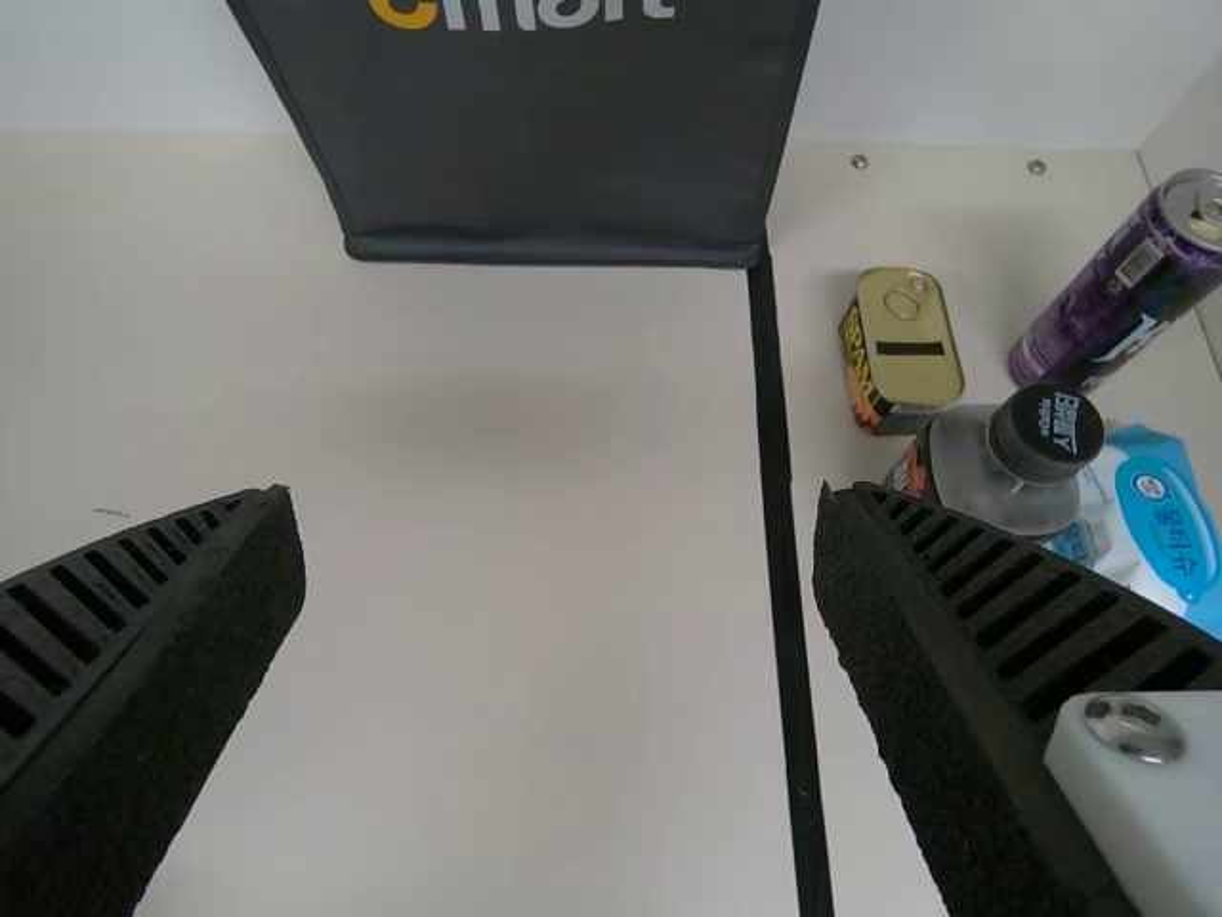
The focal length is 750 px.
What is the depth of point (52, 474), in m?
0.469
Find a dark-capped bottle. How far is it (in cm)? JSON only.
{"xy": [1012, 459], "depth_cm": 30.9}
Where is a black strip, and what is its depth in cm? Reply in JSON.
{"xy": [779, 478], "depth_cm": 48.0}
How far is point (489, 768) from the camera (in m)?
0.403
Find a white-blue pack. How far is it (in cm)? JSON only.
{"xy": [1158, 526], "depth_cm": 41.1}
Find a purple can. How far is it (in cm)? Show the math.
Position in the image: (1117, 289)
Edge pixels: (1094, 255), (1165, 326)
Span in pixels = sqrt((1165 - 1094)^2 + (326 - 255)^2) = 100 px
Physical span ≈ 5.5 cm
Distance from the camera = focal length * physical span / span in pixels = 750 * 5.5 / 100 = 41.2 cm
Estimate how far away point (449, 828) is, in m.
0.390
